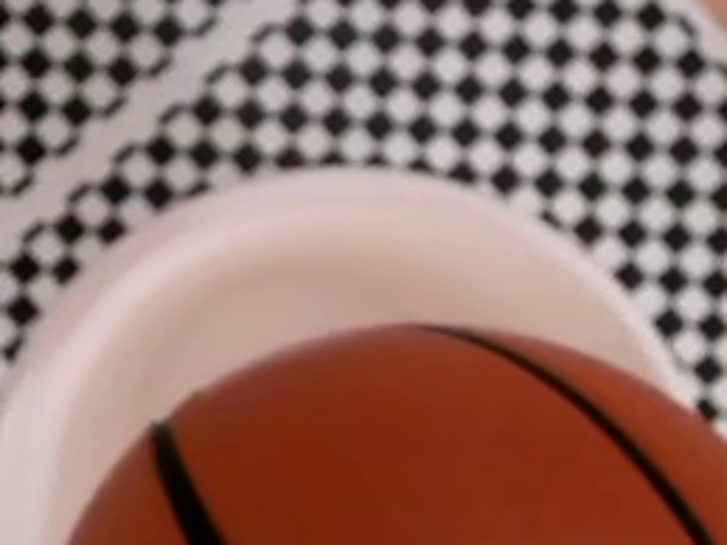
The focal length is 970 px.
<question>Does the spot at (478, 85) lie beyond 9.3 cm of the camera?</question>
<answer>Yes</answer>
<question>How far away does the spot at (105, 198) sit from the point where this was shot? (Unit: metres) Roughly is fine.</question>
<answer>It's roughly 0.20 m from the lens.</answer>
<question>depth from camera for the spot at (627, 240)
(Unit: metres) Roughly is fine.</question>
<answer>That's 0.22 m.</answer>
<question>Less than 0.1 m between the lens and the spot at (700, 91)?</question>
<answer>No</answer>
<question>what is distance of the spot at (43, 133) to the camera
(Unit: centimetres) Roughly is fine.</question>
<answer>I'd estimate 19 cm.</answer>
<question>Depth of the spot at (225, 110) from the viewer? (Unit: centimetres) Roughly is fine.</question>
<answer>20 cm from the camera.</answer>
